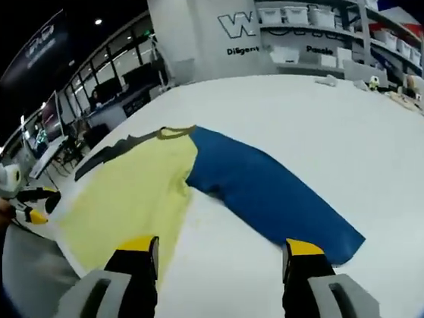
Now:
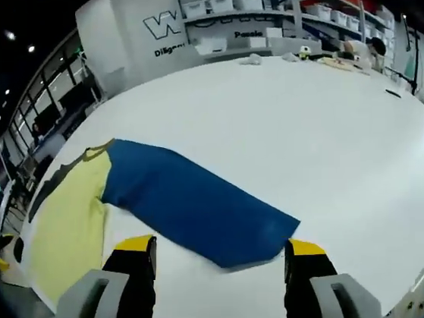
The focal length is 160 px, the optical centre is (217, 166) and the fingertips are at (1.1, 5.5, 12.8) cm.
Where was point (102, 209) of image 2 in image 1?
[187, 192]
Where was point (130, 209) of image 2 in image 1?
[222, 198]
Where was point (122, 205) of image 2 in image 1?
[213, 193]
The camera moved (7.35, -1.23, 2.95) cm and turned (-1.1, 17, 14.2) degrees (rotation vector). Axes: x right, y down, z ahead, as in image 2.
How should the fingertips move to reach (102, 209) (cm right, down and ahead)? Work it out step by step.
In image 1: (187, 192)
Lens distortion: too large to triangulate
Depth by eye ≈ 21.3 cm
Right of the camera ≈ -19.5 cm
Down from the camera ≈ 7.4 cm
Offset = (right, down, depth) − fingertips = (-19.5, 7.4, 21.3) − (1.1, 5.5, 12.8) = (-20.6, 1.9, 8.5) cm
Between the fingers? no
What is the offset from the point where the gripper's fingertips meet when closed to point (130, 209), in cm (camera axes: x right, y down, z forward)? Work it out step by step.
In image 1: (222, 198)
Lens distortion: too large to triangulate
Depth by eye ≈ 20.5 cm
Right of the camera ≈ -12.8 cm
Down from the camera ≈ 6.3 cm
Offset = (right, down, depth) − fingertips = (-12.8, 6.3, 20.5) − (1.1, 5.5, 12.8) = (-13.9, 0.8, 7.7) cm
Between the fingers? no
